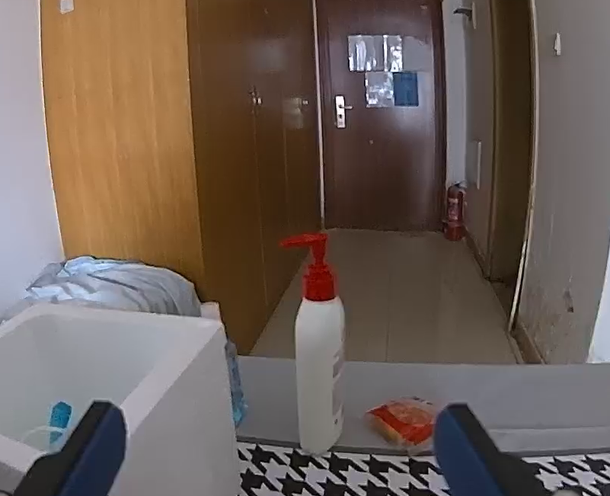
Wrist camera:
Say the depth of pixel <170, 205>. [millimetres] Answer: around 1473 millimetres
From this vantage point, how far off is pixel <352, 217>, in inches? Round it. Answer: around 155 inches
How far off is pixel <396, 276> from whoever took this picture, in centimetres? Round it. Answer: around 292 centimetres
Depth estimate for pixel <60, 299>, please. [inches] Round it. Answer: around 52 inches
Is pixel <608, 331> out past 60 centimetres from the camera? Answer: yep
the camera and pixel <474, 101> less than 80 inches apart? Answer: nope
